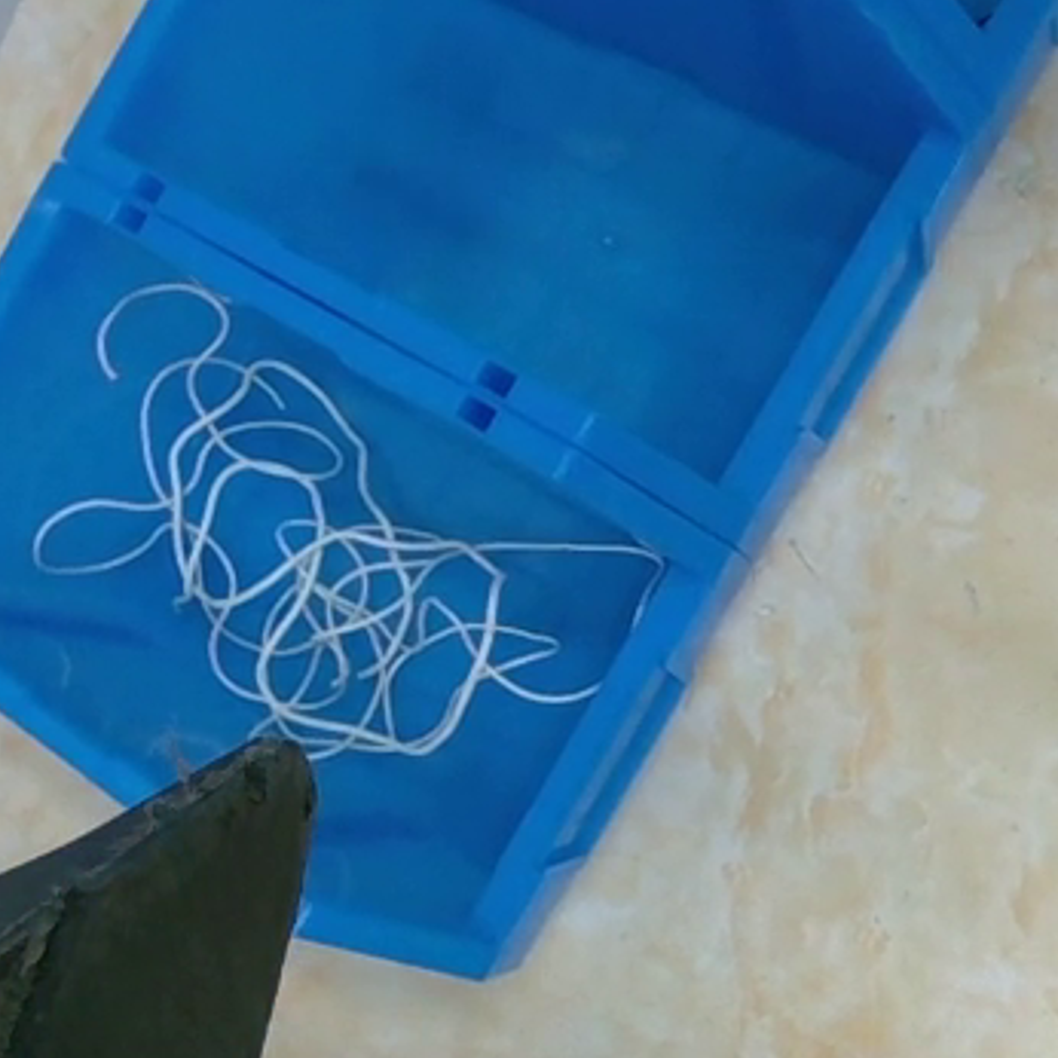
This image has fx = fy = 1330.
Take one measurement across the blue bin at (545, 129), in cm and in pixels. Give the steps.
Actual size ~ 24.9 cm
Edges: (119, 51), (815, 455)
Apparent size = sqrt((815 - 119)**2 + (455 - 51)**2) = 805 px
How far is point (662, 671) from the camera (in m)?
0.402
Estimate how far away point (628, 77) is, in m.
0.484
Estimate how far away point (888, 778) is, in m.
0.431
